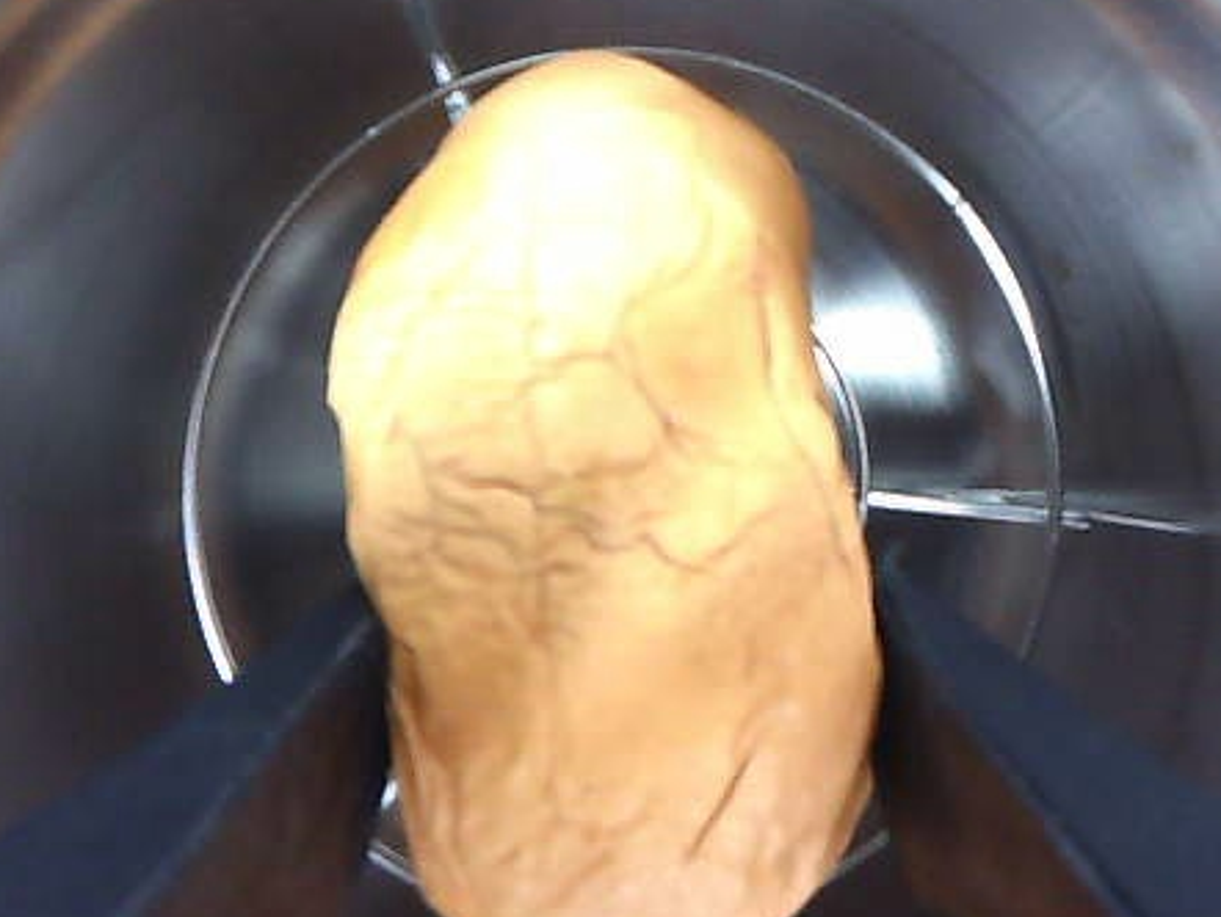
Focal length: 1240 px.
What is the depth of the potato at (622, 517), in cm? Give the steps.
Real size ≈ 4.2 cm
Endpoints: (358, 566), (850, 475)
Apparent size = √((850 - 358)² + (566 - 475)²) = 500 px
Depth = focal length × real size / apparent size = 1240 × 4.2 / 500 = 10.4 cm
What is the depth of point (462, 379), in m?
0.10
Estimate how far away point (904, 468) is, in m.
0.20
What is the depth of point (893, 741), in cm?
10.5
